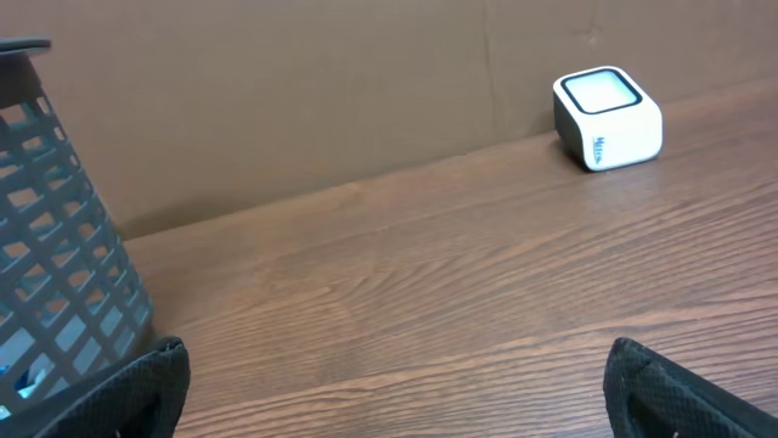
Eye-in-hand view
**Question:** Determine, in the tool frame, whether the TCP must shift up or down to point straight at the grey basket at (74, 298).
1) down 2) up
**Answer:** 1) down

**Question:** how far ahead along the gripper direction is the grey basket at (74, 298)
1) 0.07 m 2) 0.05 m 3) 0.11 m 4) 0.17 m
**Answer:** 4) 0.17 m

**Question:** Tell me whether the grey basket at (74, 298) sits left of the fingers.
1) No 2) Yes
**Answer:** 2) Yes

